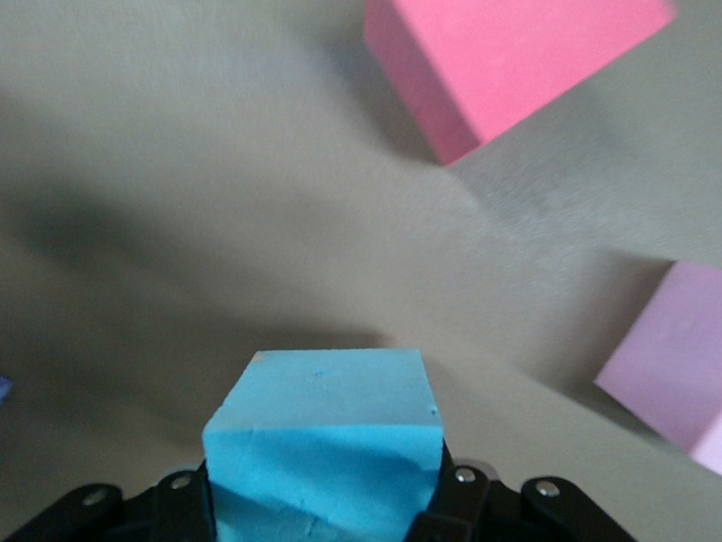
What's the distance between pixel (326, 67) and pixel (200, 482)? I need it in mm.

151mm

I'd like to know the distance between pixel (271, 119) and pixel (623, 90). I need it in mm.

143mm

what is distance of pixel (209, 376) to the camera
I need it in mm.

192mm

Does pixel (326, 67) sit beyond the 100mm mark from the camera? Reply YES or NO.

YES

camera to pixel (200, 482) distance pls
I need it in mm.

111mm

